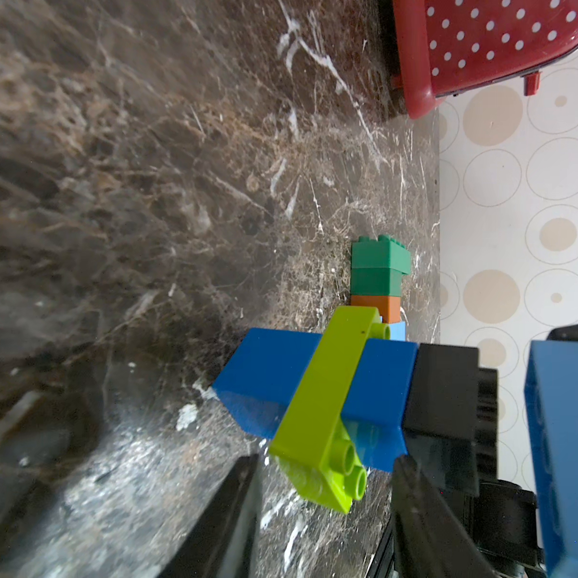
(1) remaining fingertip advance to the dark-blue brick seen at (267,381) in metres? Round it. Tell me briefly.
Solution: Around 0.03 meters to go.
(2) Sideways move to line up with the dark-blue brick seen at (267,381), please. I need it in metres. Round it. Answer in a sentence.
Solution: I'd say 0.02 meters left.
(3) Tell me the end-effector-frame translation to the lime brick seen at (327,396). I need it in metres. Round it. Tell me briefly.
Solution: 0.00 meters right, 0.01 meters up and 0.02 meters forward, gripper frame.
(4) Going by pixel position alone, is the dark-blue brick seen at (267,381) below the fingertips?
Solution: No.
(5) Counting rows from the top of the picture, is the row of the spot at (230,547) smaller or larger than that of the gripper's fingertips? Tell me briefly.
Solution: The row number is larger for the spot at (230,547).
